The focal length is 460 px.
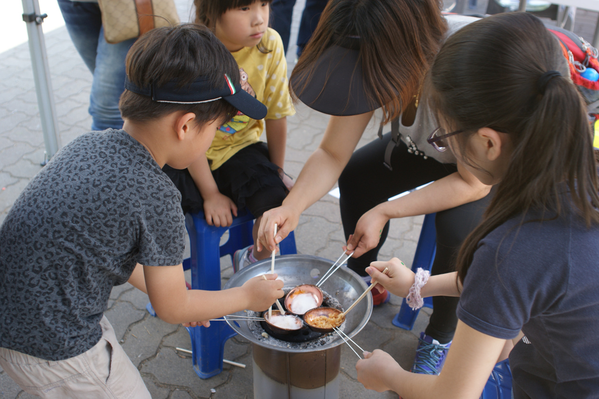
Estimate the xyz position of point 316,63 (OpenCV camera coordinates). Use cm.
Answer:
(5, -39, 132)

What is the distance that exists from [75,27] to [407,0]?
5.29 ft

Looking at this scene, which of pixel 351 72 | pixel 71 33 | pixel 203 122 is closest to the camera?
pixel 203 122

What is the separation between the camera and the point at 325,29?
1324 mm

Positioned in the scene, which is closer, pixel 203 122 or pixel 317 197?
pixel 203 122

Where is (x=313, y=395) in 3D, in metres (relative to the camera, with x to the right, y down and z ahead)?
(0.04, 0.57, 1.35)

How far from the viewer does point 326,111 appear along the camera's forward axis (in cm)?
126

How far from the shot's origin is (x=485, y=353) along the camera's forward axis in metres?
0.85

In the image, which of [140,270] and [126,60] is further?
[140,270]

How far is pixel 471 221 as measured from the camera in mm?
1457

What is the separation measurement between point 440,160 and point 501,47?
2.48 feet

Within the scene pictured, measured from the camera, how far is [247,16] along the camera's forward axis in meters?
1.51

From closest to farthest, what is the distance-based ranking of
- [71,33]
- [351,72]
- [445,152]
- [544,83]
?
1. [544,83]
2. [351,72]
3. [445,152]
4. [71,33]

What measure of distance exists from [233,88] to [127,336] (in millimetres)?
1208

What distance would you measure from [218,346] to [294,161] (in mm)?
1646

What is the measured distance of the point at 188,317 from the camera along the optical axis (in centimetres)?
107

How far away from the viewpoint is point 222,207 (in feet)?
4.99

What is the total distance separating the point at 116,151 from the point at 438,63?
2.23ft

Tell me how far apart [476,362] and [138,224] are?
2.33 feet

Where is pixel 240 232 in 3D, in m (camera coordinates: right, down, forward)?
(-0.24, 0.13, 1.91)

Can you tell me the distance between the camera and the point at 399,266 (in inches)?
49.1

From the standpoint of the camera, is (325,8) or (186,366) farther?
(186,366)

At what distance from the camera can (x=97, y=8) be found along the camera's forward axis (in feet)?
6.87
